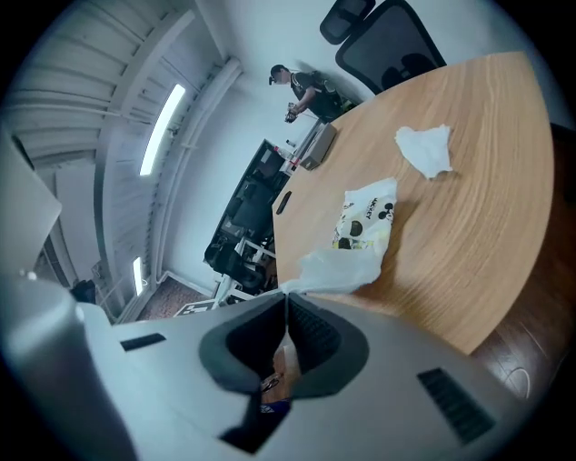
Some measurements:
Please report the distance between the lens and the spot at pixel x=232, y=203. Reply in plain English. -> Somewhere near 2.1 meters.
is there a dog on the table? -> no, there's no dog on the table.
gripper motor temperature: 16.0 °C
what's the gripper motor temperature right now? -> it's reading 16.0 °c.
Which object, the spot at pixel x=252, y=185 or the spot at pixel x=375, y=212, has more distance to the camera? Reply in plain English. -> Farther: the spot at pixel x=252, y=185
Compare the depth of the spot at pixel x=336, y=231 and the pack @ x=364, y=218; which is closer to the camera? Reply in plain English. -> The pack @ x=364, y=218 is closest.
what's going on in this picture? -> a gripper is next to a wooden table with some crumpled white items on it, while someone in a dark cap stands in the background of a room with a sloping white ceiling.
